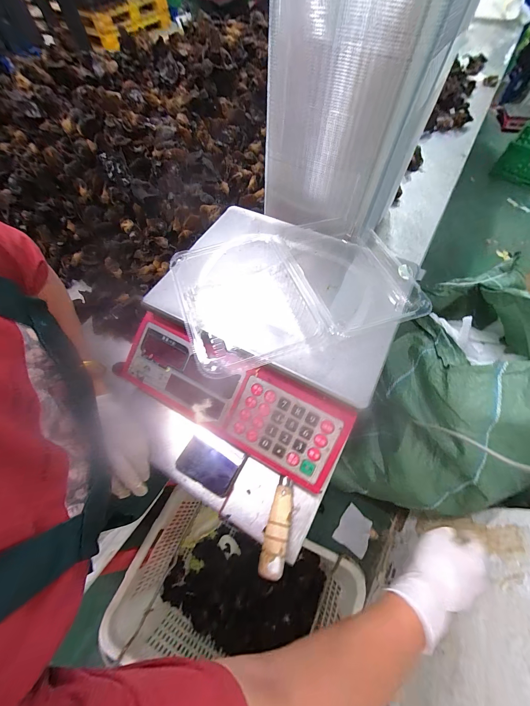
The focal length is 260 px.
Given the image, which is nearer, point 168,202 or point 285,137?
point 285,137

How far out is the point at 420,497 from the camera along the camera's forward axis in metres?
0.674

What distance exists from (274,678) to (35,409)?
0.950 feet

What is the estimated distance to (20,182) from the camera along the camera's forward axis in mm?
470

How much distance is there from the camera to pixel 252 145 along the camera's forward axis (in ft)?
1.741

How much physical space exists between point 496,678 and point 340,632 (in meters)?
0.450

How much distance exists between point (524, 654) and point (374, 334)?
1.894 feet

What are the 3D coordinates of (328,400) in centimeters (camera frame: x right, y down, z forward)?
(7.1, 5.3, 29.4)

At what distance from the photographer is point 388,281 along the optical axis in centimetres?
33.8

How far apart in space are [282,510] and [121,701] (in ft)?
0.585

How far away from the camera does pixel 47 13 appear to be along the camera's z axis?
2.049 feet

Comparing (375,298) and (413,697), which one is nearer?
(375,298)

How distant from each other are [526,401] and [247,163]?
0.690 m

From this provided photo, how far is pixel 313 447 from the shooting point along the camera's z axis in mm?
294

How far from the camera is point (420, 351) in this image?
0.678 metres

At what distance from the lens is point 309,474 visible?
293mm

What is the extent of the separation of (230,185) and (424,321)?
1.909 ft

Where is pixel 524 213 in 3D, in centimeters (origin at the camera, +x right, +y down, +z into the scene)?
(175.4, -94.2, 178.8)

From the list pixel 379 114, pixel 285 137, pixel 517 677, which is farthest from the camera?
pixel 517 677

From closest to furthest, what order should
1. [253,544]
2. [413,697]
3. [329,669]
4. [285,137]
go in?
[329,669] < [285,137] < [413,697] < [253,544]

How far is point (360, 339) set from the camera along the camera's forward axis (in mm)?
298

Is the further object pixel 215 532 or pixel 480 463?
pixel 215 532

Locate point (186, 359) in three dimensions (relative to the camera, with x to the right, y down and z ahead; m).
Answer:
(-0.101, 0.009, 0.341)
